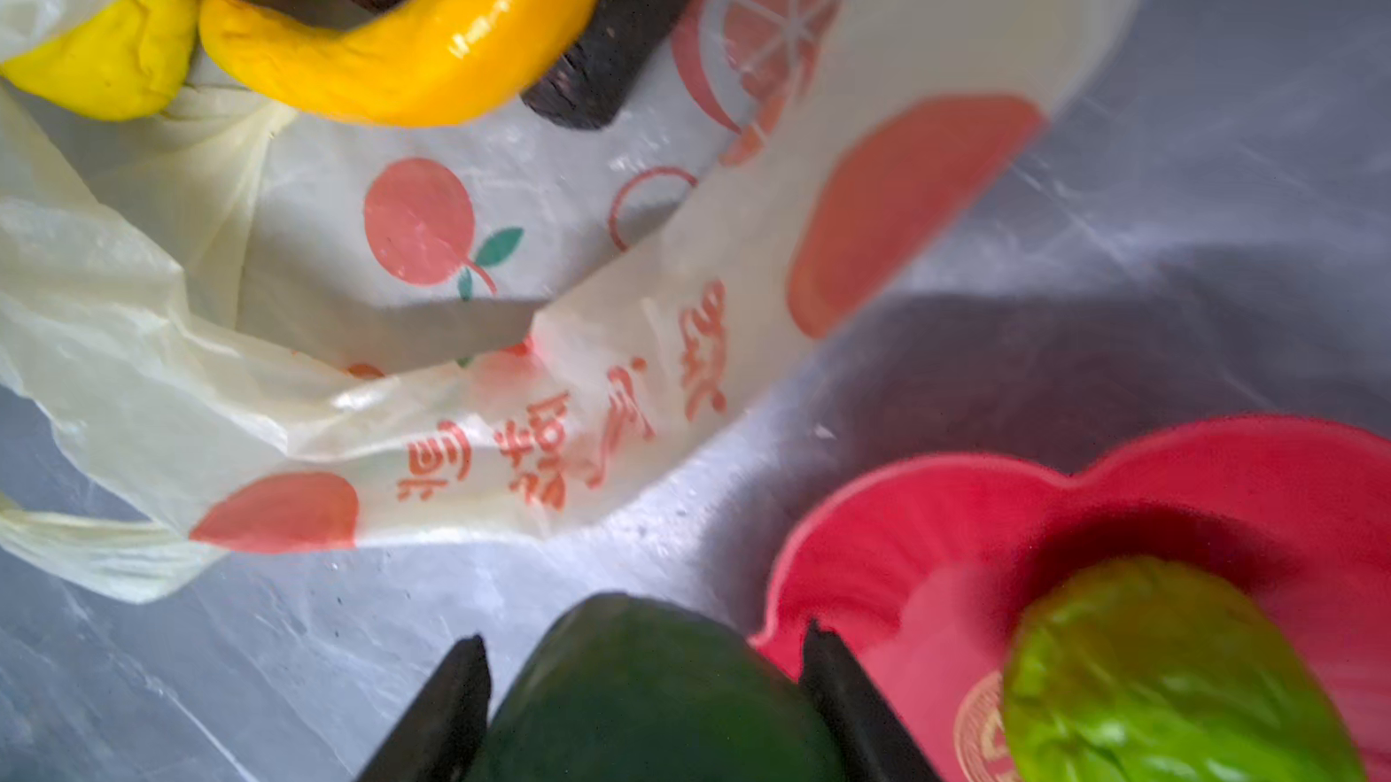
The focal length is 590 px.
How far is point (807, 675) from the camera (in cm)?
8.8
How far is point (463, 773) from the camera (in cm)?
7.7
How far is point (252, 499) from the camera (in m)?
0.18
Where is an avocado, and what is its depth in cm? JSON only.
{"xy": [662, 762], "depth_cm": 6.8}
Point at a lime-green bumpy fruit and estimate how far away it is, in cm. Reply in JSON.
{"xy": [1181, 747], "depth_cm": 13.5}
